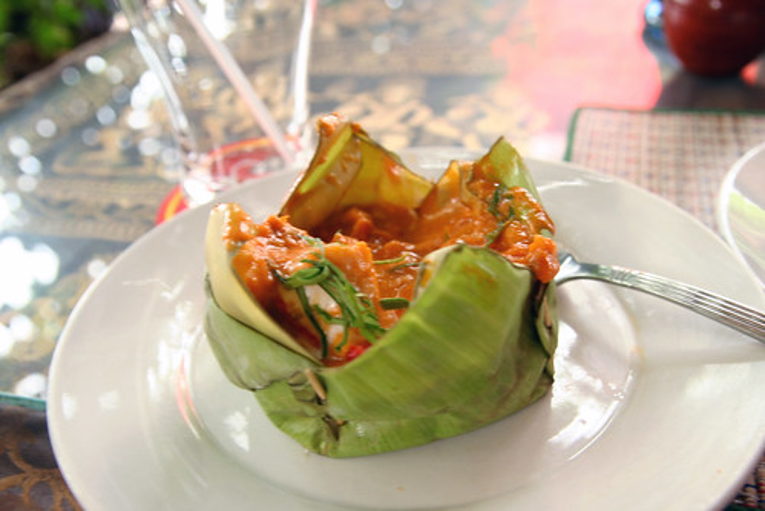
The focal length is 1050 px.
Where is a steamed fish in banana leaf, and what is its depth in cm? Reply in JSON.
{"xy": [387, 296], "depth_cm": 36.9}
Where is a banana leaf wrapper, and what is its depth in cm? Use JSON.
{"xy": [423, 352], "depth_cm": 32.8}
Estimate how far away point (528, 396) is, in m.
0.367
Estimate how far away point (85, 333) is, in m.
0.405
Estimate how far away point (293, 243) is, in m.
0.376
